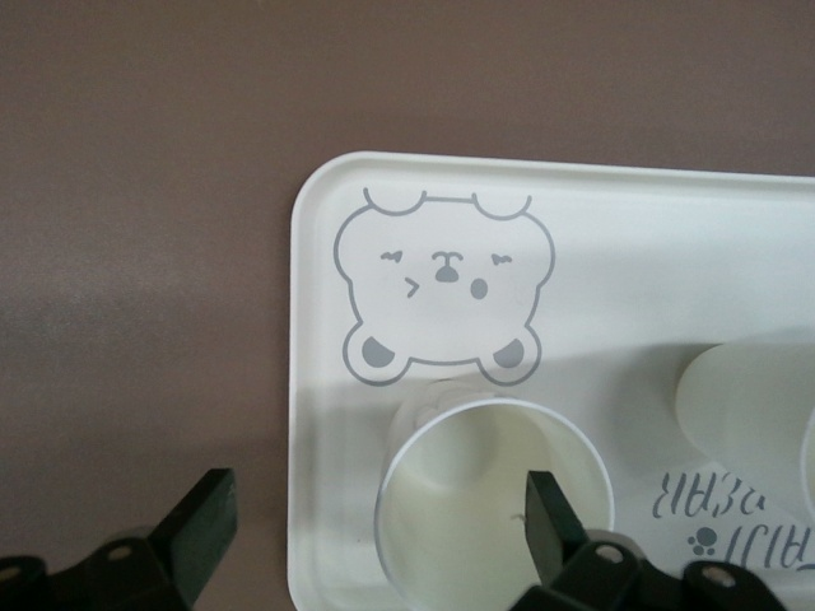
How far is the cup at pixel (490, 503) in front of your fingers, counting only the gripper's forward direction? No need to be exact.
about 2in
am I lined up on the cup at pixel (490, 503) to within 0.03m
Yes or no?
no
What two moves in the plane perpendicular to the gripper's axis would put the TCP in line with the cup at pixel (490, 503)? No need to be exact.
2in to the right, 1in down
